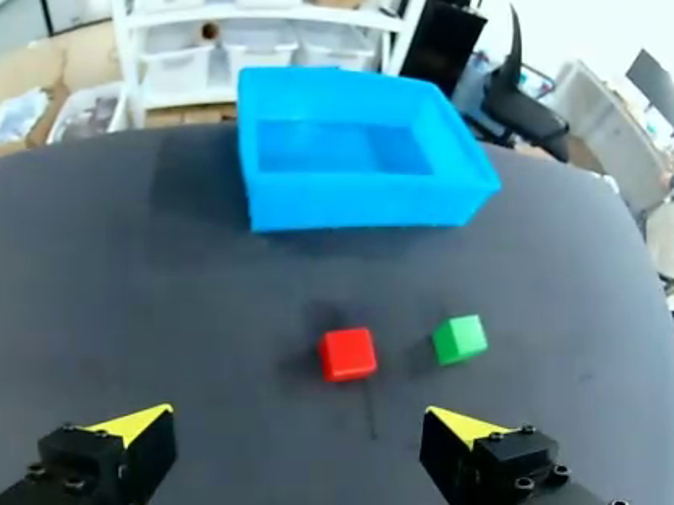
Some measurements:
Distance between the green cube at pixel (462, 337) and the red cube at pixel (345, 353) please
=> 3.8 inches
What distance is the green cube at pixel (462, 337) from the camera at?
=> 9.5 inches
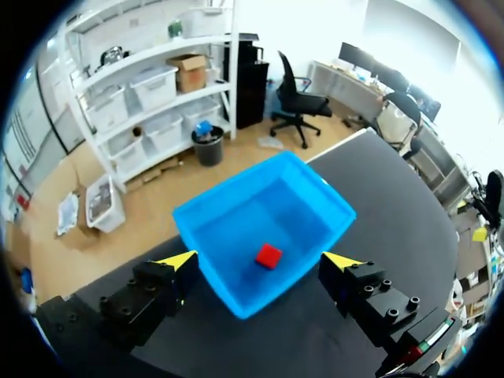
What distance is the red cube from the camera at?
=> 9.0 inches
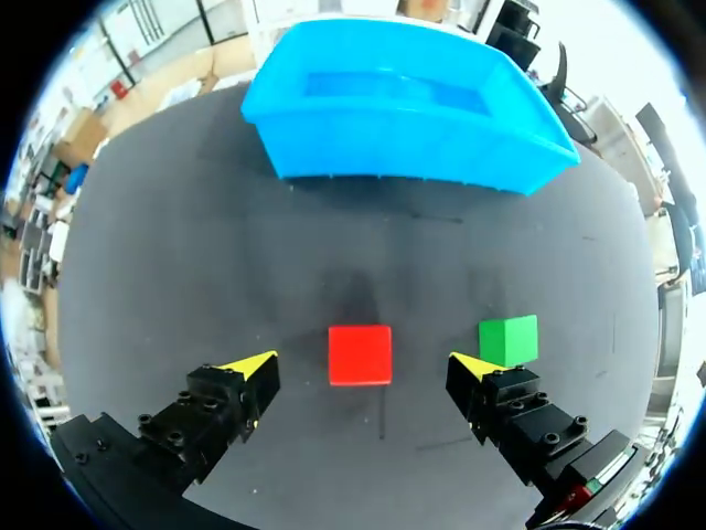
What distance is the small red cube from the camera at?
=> 4.2 inches
